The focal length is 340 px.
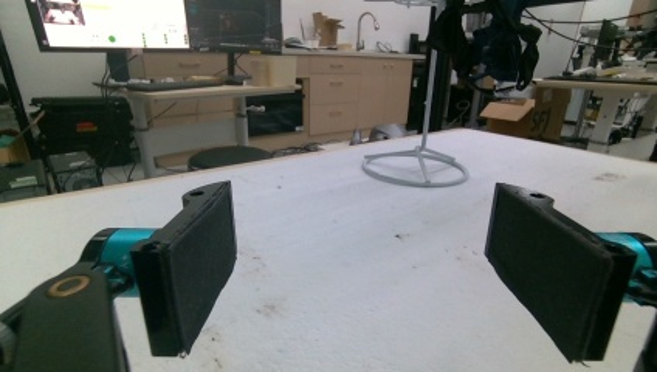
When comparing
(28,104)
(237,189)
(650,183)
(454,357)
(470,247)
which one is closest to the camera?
(454,357)

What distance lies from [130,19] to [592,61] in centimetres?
298.0

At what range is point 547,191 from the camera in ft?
1.255

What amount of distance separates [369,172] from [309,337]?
0.276 metres

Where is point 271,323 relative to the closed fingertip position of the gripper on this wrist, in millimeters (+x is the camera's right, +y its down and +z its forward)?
(-41, 68, 70)

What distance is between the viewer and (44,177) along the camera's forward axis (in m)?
1.212

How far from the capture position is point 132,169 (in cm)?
227.8

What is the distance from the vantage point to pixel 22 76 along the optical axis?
2.240m

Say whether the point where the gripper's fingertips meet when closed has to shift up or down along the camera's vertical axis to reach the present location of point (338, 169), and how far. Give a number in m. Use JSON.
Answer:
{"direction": "up", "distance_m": 0.029}

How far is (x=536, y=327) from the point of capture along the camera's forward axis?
0.608 feet

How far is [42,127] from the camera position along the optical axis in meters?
2.110

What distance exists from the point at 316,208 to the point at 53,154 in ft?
8.534

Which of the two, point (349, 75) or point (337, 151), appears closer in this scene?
point (337, 151)

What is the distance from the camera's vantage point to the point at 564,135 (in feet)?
8.153

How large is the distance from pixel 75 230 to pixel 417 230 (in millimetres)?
286

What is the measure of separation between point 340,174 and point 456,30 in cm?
20.7

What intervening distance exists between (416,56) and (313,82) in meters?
1.237

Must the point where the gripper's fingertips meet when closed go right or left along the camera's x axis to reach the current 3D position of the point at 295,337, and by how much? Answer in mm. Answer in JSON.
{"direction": "left", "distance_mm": 27}

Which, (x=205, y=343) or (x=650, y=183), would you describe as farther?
(x=650, y=183)

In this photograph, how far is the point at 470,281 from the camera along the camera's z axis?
22.2cm

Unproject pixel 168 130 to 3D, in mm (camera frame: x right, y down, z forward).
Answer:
(-840, -287, 1752)

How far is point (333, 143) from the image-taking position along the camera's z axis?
3118 mm

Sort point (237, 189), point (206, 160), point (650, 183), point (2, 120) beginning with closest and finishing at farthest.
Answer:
point (237, 189), point (650, 183), point (206, 160), point (2, 120)

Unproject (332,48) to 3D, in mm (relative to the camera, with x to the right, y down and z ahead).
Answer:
(32, -1226, 3003)

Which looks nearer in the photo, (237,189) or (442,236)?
(442,236)

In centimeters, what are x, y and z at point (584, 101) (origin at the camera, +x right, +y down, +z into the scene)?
(177.1, -58.4, 230.6)

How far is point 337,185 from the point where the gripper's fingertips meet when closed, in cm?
27.2
